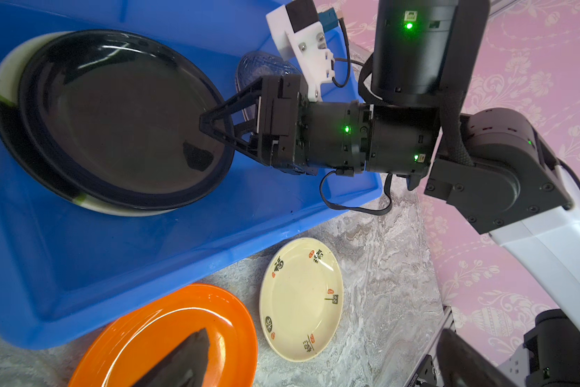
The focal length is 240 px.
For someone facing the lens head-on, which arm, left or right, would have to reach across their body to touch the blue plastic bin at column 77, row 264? left
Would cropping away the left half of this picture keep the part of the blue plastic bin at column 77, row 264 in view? no
